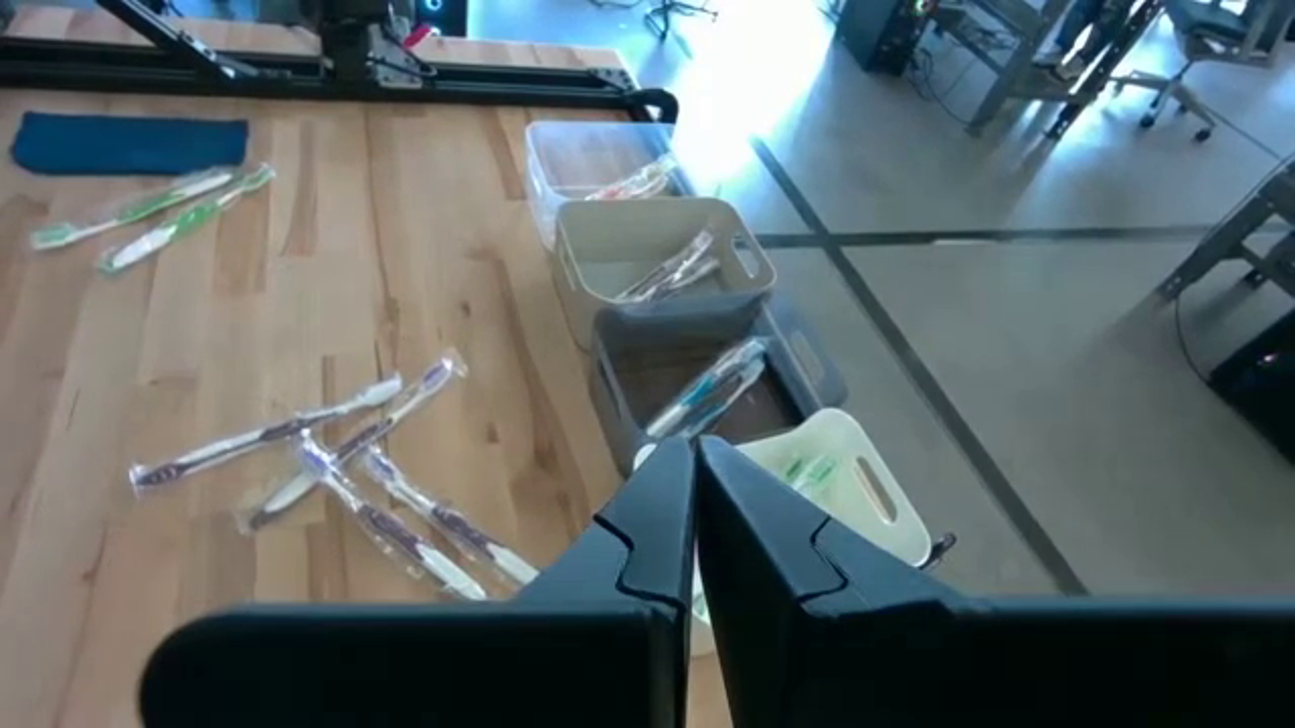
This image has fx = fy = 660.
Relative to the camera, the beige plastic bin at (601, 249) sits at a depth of 67.8 cm.
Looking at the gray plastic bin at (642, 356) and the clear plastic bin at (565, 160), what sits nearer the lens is the gray plastic bin.
